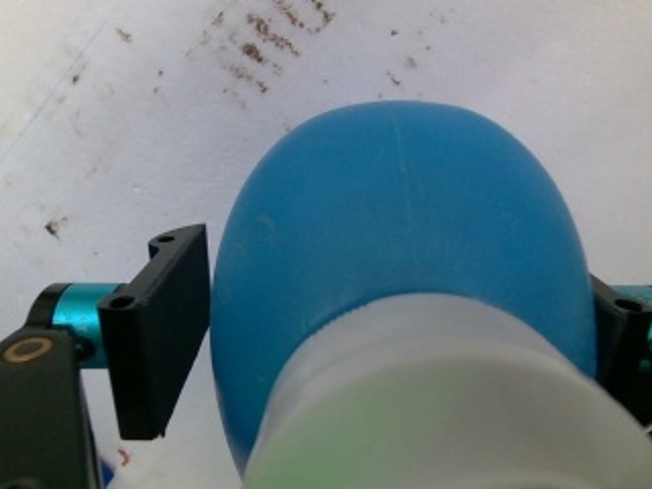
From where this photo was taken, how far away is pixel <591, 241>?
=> It's 8.6 in away.
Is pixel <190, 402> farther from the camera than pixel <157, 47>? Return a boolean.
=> True
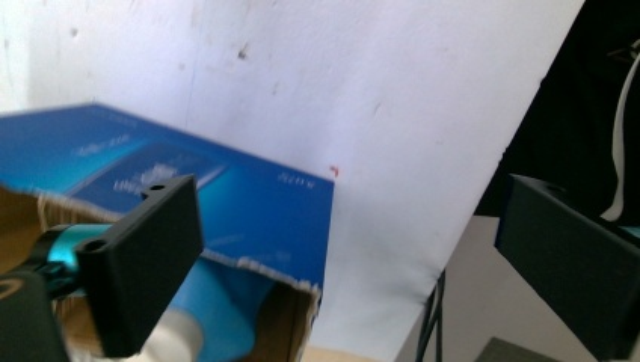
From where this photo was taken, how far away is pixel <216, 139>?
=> It's 12.6 in away.
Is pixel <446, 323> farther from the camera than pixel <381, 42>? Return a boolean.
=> True
